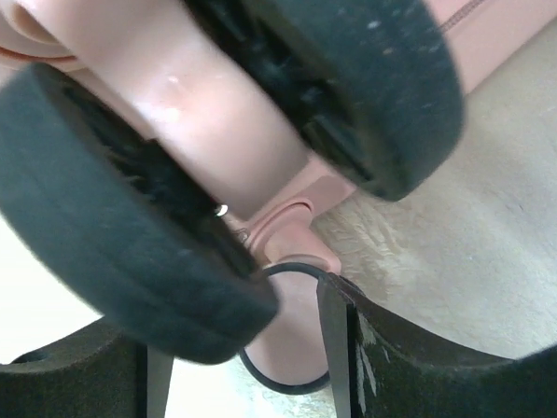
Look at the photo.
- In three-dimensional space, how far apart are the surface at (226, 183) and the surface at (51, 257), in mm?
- 26 millimetres
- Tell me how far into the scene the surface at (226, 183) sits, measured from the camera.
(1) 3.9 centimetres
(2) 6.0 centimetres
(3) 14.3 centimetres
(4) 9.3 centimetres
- (2) 6.0 centimetres
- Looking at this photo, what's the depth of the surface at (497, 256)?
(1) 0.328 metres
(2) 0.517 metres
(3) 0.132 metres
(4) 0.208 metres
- (4) 0.208 metres
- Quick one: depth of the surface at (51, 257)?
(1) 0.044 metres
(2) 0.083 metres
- (1) 0.044 metres
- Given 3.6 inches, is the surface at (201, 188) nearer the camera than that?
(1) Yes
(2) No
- (1) Yes
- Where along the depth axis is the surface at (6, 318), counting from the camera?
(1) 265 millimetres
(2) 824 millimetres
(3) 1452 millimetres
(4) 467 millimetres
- (1) 265 millimetres
